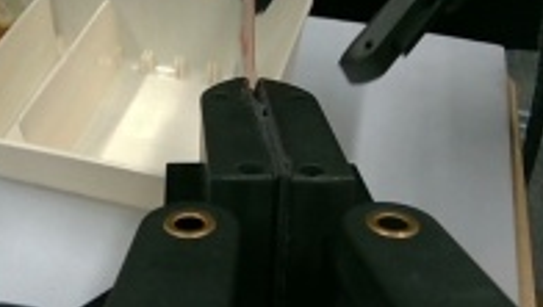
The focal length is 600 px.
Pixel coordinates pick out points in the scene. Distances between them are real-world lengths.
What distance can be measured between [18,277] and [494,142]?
0.320 meters

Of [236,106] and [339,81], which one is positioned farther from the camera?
[339,81]

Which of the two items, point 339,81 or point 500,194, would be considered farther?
point 339,81

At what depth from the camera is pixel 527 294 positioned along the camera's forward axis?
34.9 centimetres

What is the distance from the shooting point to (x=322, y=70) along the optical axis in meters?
0.466

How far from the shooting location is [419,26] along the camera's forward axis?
22.6 cm

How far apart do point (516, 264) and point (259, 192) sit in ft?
1.031

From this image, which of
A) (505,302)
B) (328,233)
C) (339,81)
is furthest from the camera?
(339,81)

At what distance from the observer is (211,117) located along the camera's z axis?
11.0 cm

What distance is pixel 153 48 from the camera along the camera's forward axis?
17.26 inches

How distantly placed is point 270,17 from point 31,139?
17.1 centimetres

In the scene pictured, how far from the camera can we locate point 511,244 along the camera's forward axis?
0.368 meters

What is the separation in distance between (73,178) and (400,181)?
8.11 inches

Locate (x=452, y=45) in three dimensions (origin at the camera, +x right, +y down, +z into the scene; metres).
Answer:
(0.142, -0.086, 0.493)

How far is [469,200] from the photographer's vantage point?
38.9 cm

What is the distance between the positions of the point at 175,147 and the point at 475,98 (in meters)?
0.220

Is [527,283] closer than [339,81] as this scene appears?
Yes

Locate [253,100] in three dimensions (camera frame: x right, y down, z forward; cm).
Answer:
(-0.4, -1.1, 12.4)

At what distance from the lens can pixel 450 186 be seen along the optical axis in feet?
1.300

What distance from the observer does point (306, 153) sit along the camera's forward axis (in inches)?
3.76

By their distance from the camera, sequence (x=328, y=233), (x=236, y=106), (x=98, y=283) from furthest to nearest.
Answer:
(x=98, y=283), (x=236, y=106), (x=328, y=233)

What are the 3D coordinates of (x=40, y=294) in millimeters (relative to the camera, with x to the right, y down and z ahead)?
(-130, 80, 327)

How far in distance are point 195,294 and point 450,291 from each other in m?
0.027
